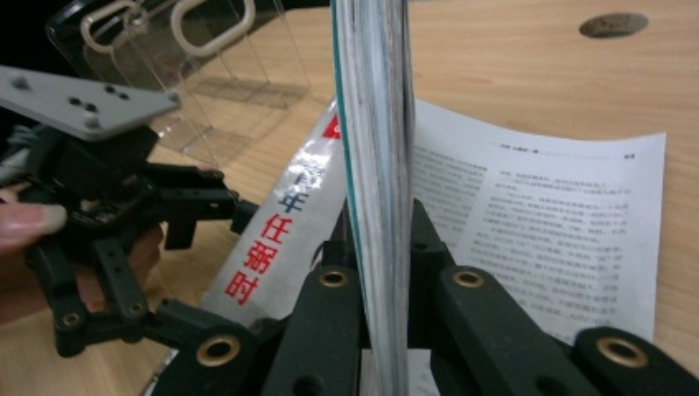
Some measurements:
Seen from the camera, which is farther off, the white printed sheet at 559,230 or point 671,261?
The white printed sheet at 559,230 sits farther back.
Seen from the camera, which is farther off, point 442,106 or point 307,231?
Point 442,106 sits farther back.
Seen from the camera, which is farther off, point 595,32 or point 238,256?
Point 595,32 sits farther back.
